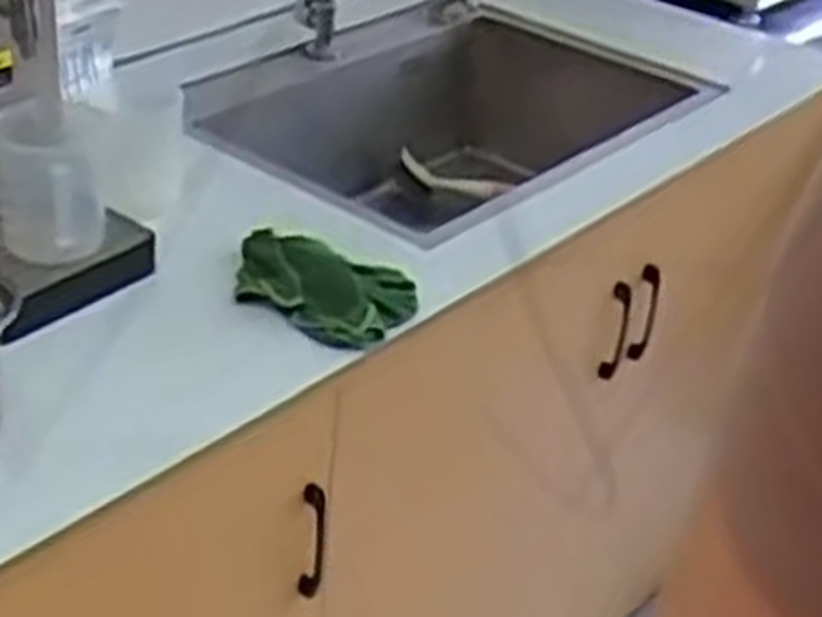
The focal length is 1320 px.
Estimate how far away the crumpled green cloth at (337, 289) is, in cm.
120.7
